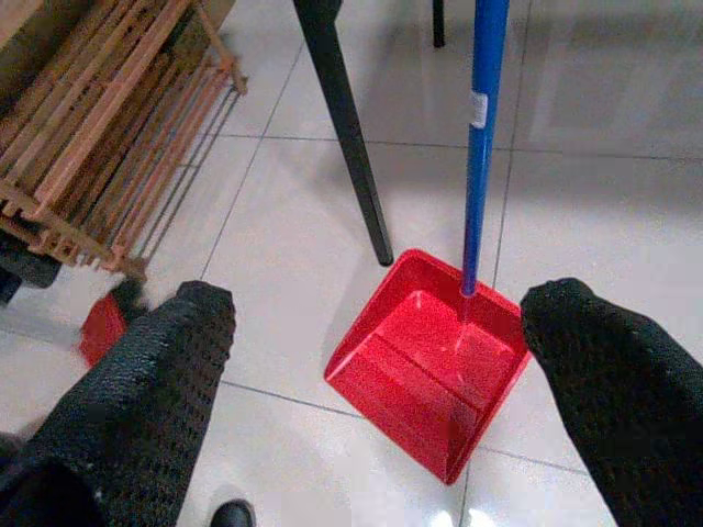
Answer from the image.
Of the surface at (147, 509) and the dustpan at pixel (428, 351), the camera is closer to the surface at (147, 509).
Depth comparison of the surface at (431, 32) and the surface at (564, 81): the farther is the surface at (431, 32).
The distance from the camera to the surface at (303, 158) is 94.3 centimeters.
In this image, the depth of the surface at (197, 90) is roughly 107.7 centimeters.
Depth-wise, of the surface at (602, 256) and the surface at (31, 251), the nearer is the surface at (602, 256).
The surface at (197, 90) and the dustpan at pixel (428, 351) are 83.7 centimeters apart.
